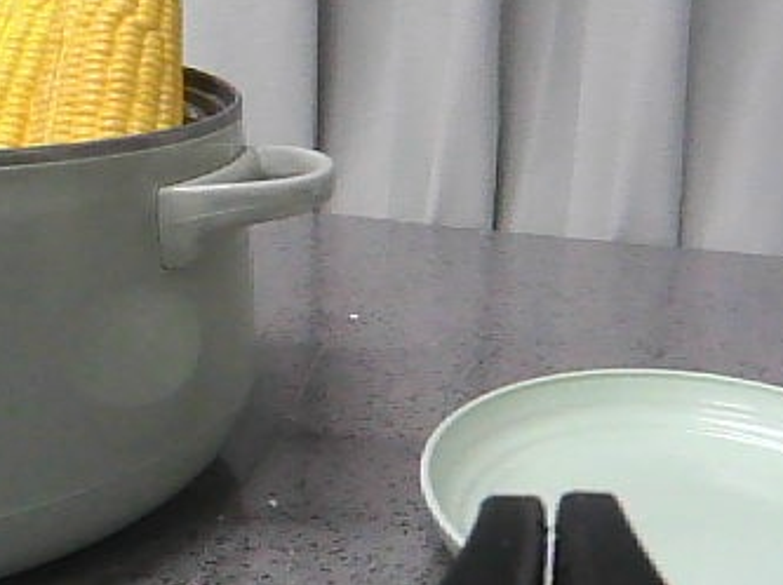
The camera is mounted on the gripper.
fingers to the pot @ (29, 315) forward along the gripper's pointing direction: 0.186 m
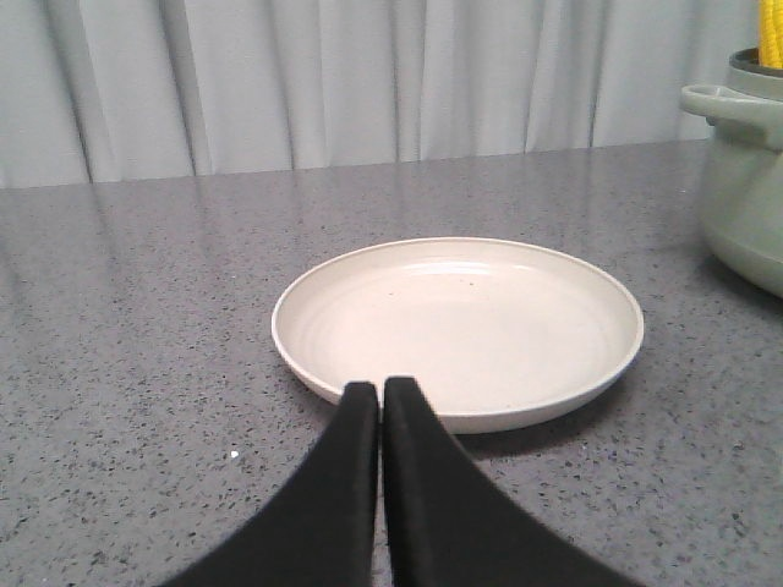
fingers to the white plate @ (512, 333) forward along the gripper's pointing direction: 0.205 m
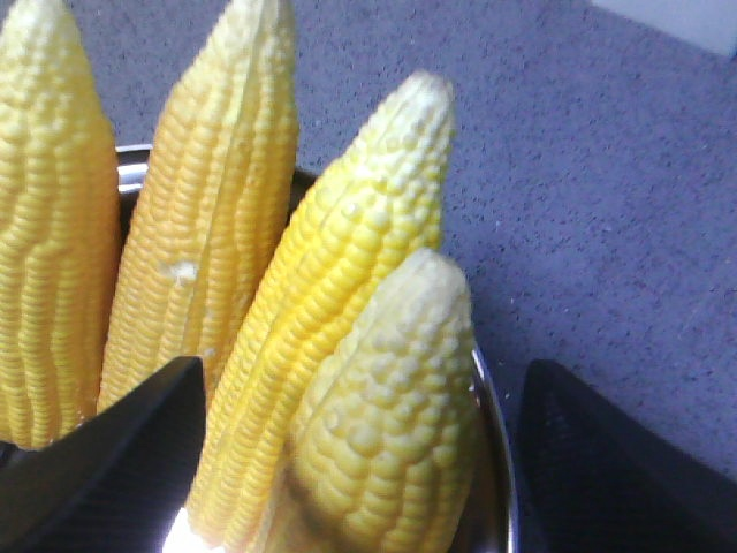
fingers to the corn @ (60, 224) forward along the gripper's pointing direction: 0.058 m
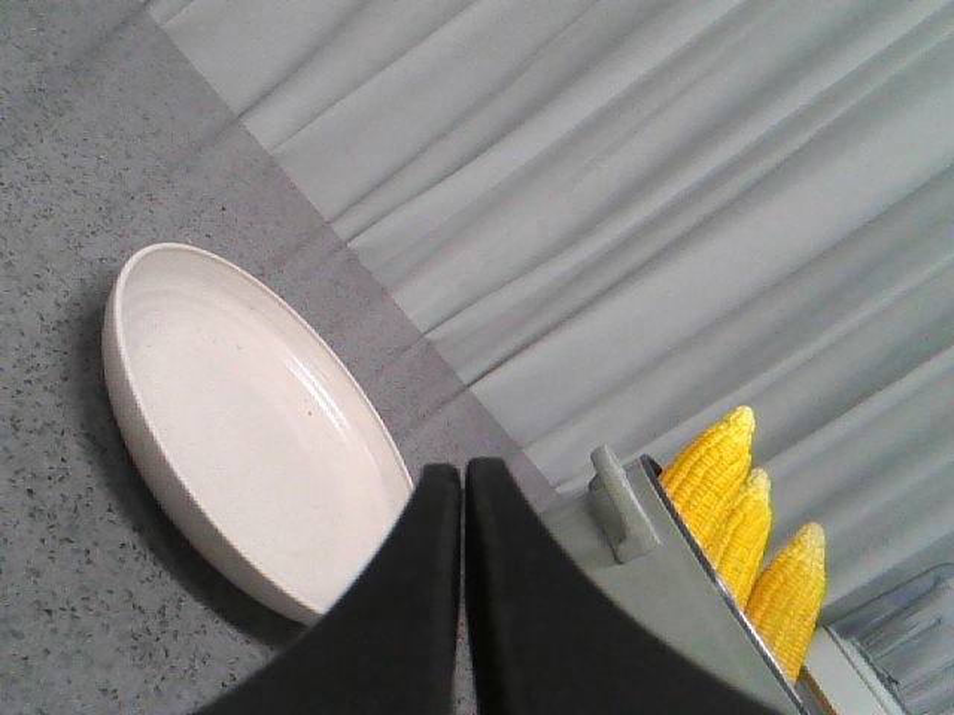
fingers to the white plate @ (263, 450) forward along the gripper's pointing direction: 0.195 m
